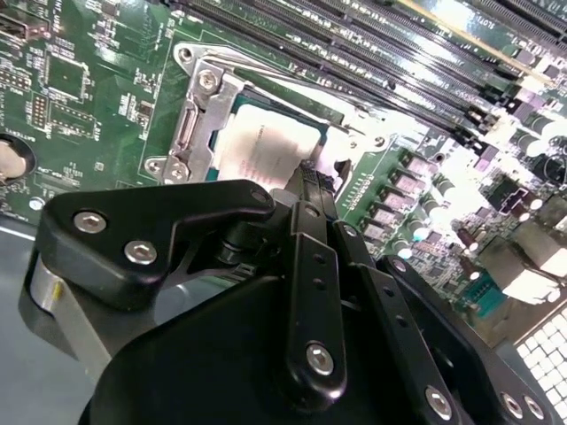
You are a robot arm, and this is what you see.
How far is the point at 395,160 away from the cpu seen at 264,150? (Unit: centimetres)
6.4 centimetres
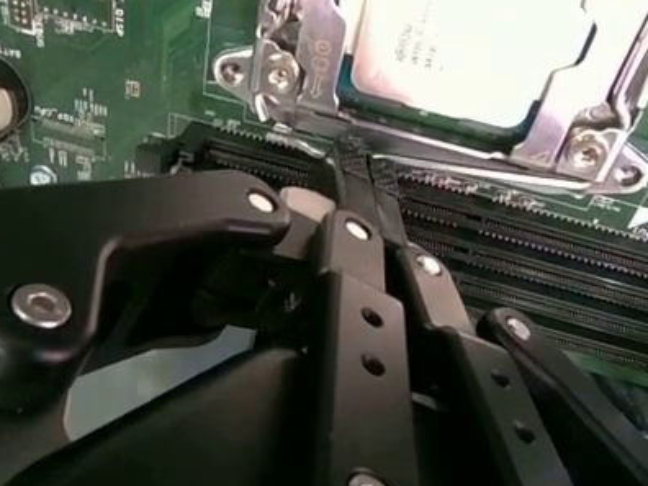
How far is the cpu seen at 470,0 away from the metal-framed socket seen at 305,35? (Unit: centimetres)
3.4 centimetres
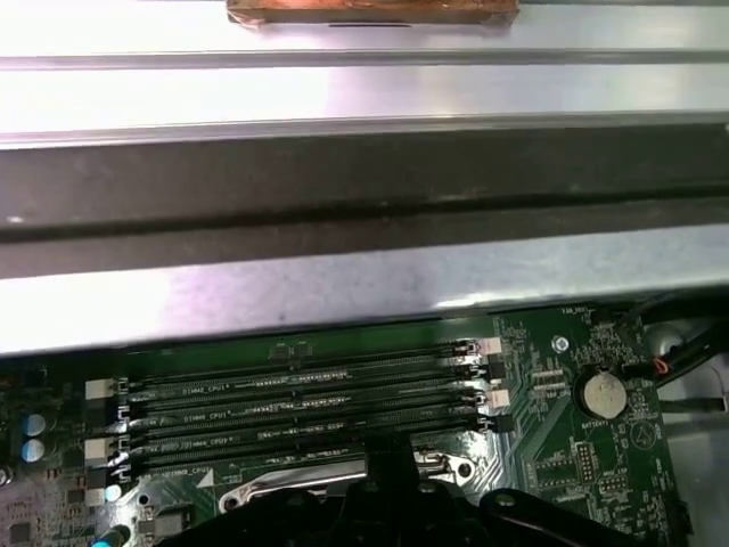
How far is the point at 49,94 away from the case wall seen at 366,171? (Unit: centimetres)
23.9 centimetres
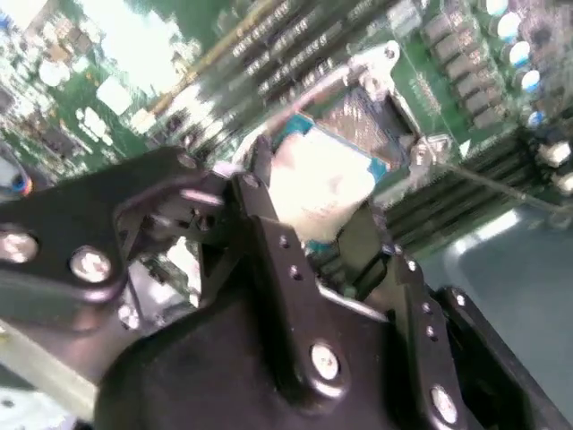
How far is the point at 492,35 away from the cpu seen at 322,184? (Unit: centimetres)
10.4 centimetres
